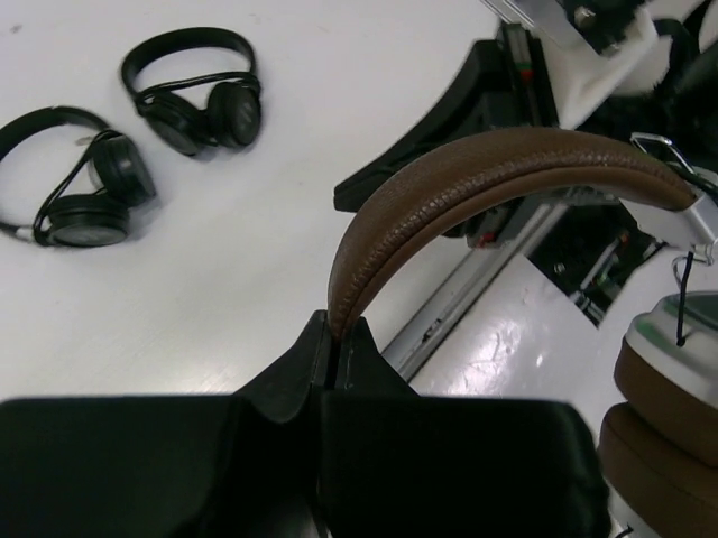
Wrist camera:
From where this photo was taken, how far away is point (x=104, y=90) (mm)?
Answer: approximately 495 mm
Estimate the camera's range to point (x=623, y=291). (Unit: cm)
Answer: approximately 54.6 cm
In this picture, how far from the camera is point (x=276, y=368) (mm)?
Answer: approximately 95 mm
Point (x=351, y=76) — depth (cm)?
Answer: approximately 56.8 cm
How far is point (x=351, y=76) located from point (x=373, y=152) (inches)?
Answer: approximately 4.5 in
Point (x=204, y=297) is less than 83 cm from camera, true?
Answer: yes
